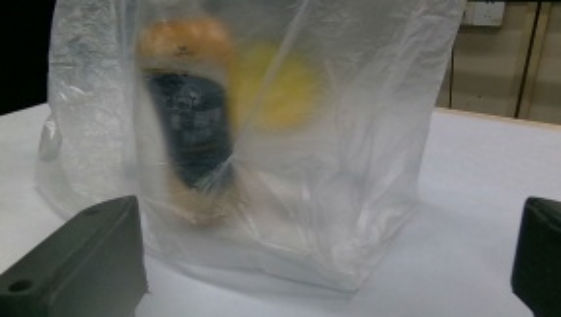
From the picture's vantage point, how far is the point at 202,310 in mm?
230

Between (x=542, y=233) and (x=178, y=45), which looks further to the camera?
(x=178, y=45)

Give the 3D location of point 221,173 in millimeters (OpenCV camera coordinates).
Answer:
(-39, 10, 286)

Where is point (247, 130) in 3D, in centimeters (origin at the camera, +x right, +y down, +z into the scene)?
(-2.1, -1.8, 27.4)

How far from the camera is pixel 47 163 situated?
1.164 ft

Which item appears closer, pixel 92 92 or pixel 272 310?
pixel 272 310

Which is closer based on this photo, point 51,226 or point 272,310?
point 272,310

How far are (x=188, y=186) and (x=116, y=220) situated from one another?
20.8 cm

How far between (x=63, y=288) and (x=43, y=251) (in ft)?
0.037

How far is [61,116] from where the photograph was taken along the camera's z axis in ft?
1.105

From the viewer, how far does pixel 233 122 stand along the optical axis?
274 millimetres

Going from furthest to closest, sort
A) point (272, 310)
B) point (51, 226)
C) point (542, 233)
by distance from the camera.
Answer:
point (51, 226)
point (272, 310)
point (542, 233)

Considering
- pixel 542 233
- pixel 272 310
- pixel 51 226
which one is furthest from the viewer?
pixel 51 226

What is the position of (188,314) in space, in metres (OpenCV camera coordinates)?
(-0.050, 0.085, 0.228)

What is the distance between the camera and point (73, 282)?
2.64 inches

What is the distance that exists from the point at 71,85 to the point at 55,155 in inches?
2.35

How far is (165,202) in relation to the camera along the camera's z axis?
0.976 feet

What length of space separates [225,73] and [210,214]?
0.097 m

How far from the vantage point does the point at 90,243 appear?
0.075 meters

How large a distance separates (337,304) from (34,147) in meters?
0.392

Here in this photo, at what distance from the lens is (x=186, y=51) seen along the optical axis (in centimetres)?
25.3

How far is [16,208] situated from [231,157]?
0.199 m

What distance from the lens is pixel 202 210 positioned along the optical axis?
0.293m
